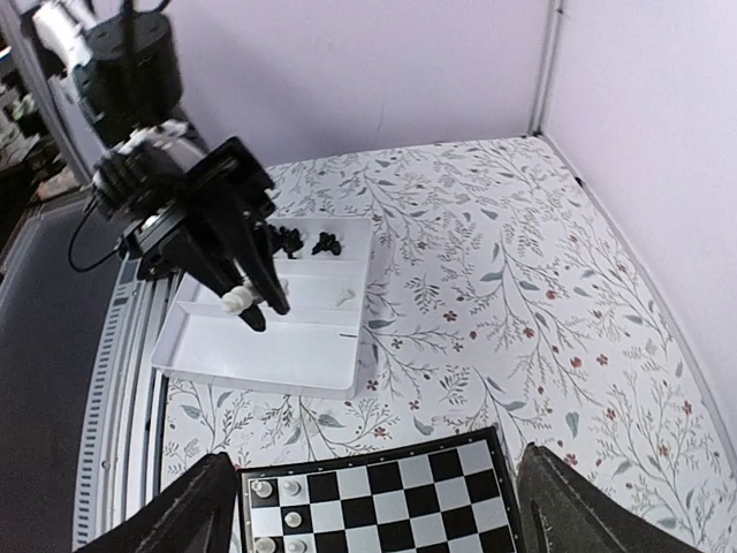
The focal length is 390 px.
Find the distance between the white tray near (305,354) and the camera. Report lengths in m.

Along the camera's viewing axis, the white tray is 0.474 m out.

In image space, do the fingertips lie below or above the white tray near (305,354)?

The fingertips appear below the white tray near (305,354) in the picture.

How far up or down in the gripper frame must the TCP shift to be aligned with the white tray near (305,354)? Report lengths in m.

The TCP, moving up or down in gripper coordinates to center on the white tray near (305,354), needs to go 0.204 m down.

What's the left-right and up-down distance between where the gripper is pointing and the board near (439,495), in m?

The sideways and vertical offset from the gripper's axis to the board is 0.068 m to the right and 0.260 m down.

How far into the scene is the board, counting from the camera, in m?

The board lies at roughly 0.346 m from the camera.

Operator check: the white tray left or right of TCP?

To reach the white tray, the hand has to go left.

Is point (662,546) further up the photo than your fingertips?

No.

